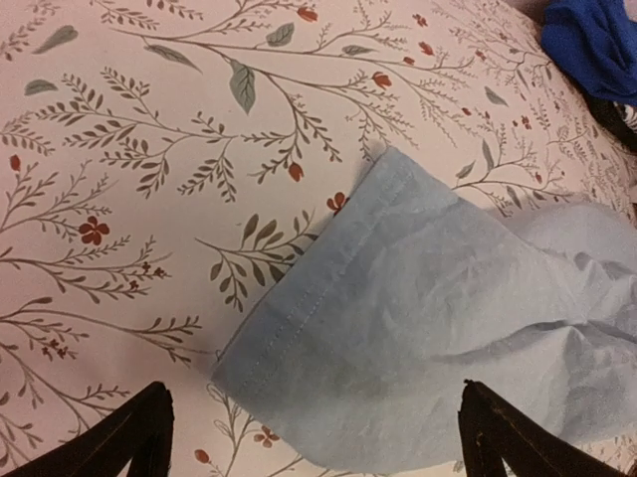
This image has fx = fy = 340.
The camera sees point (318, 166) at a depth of 18.4 centimeters.
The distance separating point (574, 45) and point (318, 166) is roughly 43.6 centimeters.
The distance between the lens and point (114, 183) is 14.5 centimeters.
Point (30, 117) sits 13.3 centimeters from the camera.
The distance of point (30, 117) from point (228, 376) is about 17.4 centimeters.
